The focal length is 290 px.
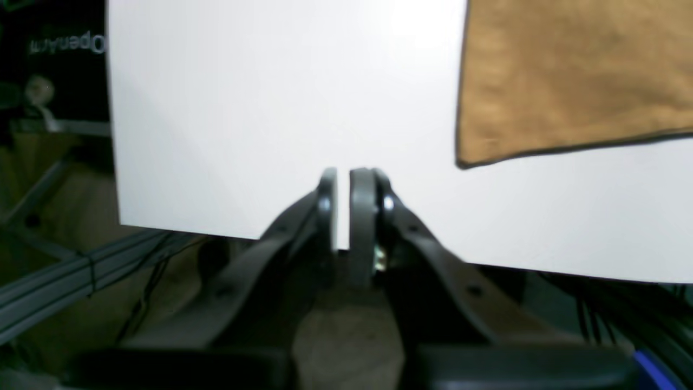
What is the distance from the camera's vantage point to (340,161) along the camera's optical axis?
0.627 ft

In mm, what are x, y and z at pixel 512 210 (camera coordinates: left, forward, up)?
(-100, 183, -8)

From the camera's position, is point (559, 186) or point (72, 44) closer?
point (559, 186)

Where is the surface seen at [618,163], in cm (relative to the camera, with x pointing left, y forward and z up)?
(-15.5, 16.9, 2.0)

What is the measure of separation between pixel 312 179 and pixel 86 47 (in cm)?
71.7

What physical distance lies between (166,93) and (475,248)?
229 mm

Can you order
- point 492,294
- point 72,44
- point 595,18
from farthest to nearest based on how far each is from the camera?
point 72,44 → point 595,18 → point 492,294

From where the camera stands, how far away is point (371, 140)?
0.610 feet

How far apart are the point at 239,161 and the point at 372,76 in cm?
10.4

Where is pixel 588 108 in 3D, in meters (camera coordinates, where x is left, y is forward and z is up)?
(-0.133, 0.164, 0.050)

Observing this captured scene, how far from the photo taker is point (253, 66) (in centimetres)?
18.5

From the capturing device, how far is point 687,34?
0.151 m

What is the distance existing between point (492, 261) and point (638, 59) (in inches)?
5.39

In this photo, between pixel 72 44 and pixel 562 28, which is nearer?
pixel 562 28

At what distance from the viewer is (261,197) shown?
0.664 ft

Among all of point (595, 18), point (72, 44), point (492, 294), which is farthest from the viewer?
point (72, 44)

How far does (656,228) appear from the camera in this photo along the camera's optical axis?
17.4 cm

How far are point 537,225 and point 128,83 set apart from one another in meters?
0.286

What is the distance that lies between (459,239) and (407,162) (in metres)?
0.061

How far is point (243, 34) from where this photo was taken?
0.182 metres

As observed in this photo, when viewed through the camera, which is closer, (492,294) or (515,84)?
(492,294)

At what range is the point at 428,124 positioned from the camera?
0.180 m

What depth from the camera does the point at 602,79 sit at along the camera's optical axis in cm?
16.0
